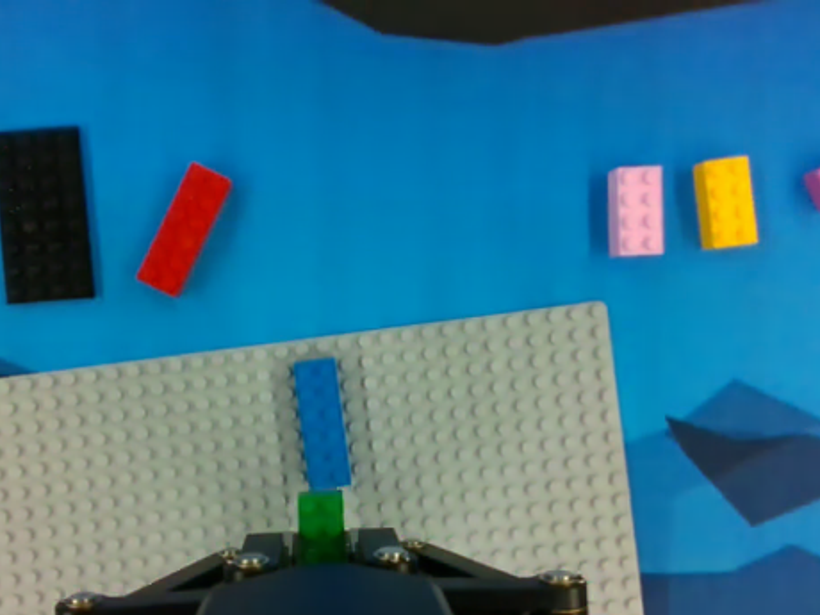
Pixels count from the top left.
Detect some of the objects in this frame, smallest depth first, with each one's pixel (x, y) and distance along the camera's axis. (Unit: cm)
pink lego brick: [635, 195], 29.5 cm
blue lego brick: [318, 387], 29.5 cm
yellow lego brick: [726, 211], 29.5 cm
red lego brick: [202, 193], 29.6 cm

